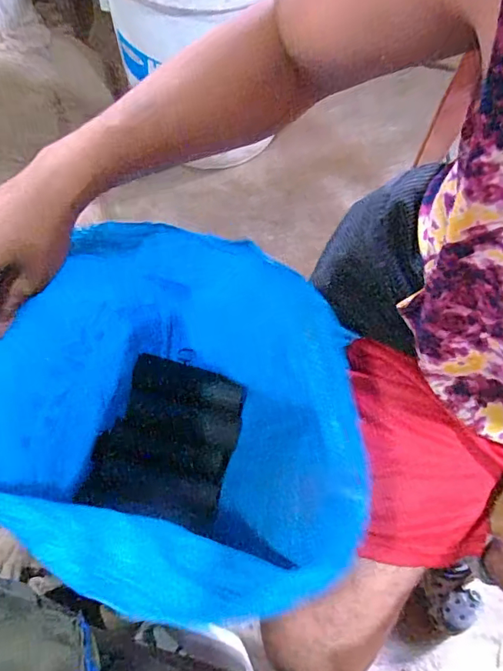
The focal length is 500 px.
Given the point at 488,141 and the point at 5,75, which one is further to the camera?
the point at 5,75

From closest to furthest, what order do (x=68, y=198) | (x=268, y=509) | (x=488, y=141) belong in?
(x=488, y=141) < (x=68, y=198) < (x=268, y=509)

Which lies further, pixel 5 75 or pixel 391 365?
pixel 5 75

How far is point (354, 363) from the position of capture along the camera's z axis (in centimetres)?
48.1

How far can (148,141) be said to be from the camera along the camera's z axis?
0.344 meters

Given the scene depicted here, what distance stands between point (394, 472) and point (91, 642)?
0.918 ft

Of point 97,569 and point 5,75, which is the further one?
point 5,75

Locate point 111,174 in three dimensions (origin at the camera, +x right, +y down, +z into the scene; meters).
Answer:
(-0.100, -0.116, 0.342)

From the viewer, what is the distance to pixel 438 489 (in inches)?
18.00

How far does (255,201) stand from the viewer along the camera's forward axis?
1.086 m

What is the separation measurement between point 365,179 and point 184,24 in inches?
21.48

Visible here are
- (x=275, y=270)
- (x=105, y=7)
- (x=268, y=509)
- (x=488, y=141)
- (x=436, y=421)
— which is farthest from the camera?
(x=105, y=7)

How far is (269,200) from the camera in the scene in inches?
43.06

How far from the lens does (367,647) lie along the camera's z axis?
1.412ft

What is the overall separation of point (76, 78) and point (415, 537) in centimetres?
106.1

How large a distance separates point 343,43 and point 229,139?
0.105m

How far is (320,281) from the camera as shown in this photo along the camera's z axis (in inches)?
20.04

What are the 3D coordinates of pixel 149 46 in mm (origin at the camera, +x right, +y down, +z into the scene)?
(-175, -493, 812)

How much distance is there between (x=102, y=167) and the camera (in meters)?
0.335

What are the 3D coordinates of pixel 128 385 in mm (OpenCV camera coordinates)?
(-190, 73, 749)

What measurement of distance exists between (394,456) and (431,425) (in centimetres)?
4.6

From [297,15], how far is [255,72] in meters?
0.046

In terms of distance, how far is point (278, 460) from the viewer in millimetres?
499
